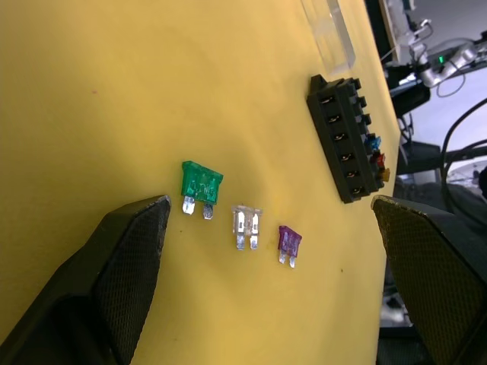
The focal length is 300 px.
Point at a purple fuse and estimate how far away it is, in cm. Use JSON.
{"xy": [289, 241], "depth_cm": 15.7}
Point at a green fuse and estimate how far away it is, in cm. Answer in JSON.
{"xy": [202, 186], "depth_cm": 11.2}
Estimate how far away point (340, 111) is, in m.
0.213
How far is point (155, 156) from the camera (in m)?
0.103
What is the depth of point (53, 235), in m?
0.074
